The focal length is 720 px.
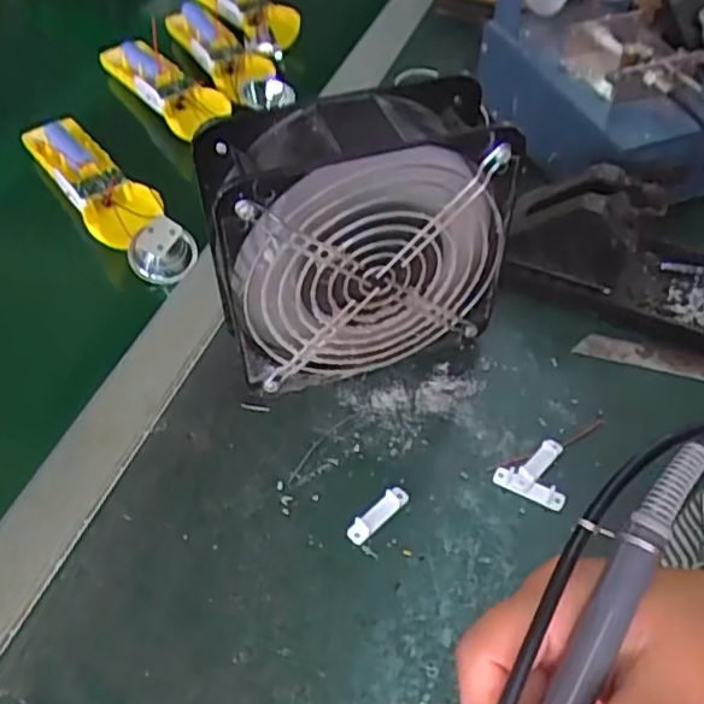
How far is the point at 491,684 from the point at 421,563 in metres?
0.13

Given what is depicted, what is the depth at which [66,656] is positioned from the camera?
1.058 feet

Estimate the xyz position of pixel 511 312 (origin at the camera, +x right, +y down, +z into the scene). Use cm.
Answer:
(10.2, -2.5, 46.0)

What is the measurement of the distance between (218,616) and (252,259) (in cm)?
16.5

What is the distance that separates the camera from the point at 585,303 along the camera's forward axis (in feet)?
1.49

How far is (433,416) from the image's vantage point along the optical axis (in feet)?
1.34

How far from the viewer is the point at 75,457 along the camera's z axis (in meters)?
0.39

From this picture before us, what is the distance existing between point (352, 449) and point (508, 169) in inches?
6.52

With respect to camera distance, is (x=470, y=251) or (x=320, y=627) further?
(x=470, y=251)

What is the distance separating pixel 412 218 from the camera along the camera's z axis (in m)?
0.34

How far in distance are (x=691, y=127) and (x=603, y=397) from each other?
0.20 metres

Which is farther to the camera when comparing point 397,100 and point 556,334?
point 556,334

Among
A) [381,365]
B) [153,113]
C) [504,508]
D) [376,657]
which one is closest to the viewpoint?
[376,657]

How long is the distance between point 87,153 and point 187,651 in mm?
372

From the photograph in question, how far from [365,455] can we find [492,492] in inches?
2.73

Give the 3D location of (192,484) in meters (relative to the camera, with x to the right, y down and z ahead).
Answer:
(-0.084, 0.069, 0.379)

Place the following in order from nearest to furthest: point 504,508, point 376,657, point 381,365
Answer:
point 376,657 → point 504,508 → point 381,365

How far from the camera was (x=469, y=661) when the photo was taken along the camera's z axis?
8.81 inches

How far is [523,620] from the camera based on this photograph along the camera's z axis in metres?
0.22

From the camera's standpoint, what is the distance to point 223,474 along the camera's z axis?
1.256ft

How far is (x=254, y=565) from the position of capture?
349 millimetres

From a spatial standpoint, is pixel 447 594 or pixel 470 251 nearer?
pixel 447 594

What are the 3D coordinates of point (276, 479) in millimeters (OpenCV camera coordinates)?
(-40, 67, 381)
